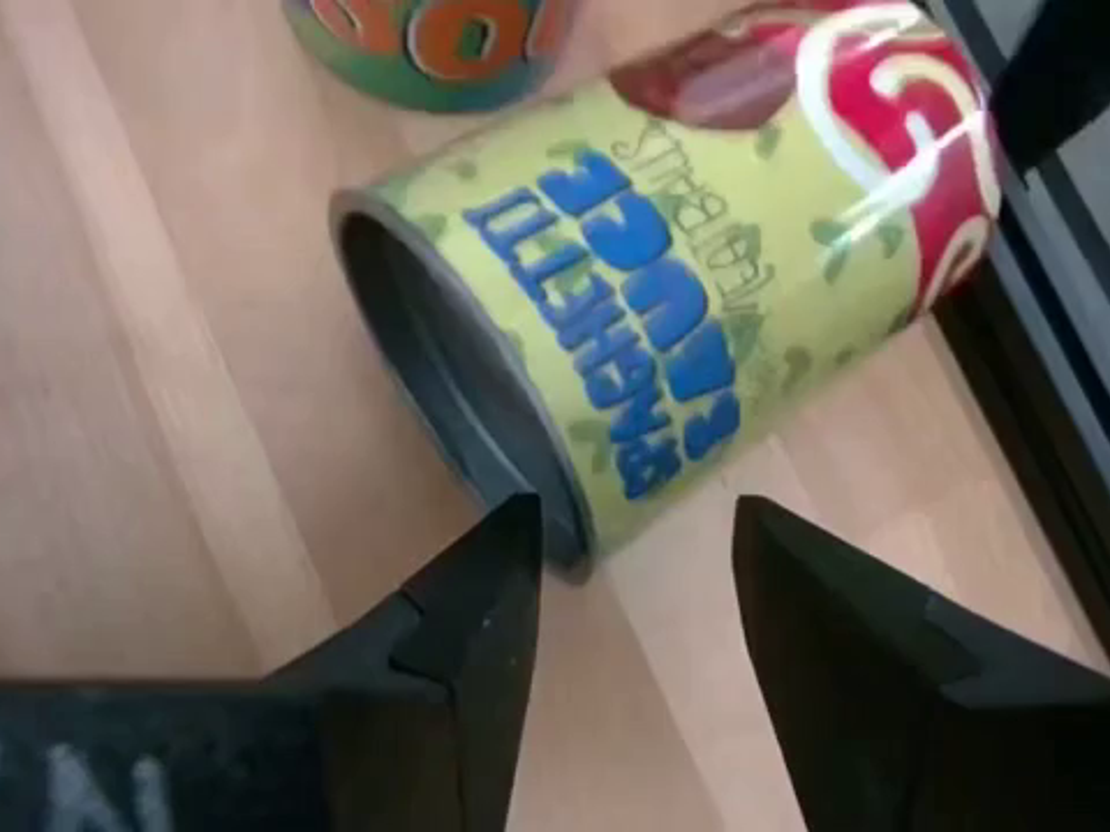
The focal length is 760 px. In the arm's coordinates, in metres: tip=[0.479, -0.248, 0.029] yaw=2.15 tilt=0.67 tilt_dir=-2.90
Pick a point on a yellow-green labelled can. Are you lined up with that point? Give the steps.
Yellow-green labelled can: at (690, 255)
Spot straight below the gripper: (587, 561)
Offset right in the image: about -0.005 m, ignoring height (the point only appears right of the landing spot because of the viewpoint)
Offset up in the image: about 0.031 m
Image right, in the arm's axes = (cos(yaw), sin(yaw)) = (cos(2.15), sin(2.15)) = (-0.547, 0.837)
Image up, in the arm's axes = (-sin(yaw), cos(yaw)) = (-0.837, -0.547)
Move = offset right * image right + offset up * image up = -0.005 * (-0.547, 0.837) + 0.031 * (-0.837, -0.547) = (-0.023, -0.021) m
New position = tip + move = (0.479, -0.248) + (-0.023, -0.021) = (0.456, -0.269) m
Distance to move = sqrt((-0.023)^2 + (-0.021)^2) = 0.031 m
Lined up (within 0.02 m)? 0.031 >= 0.02, so no
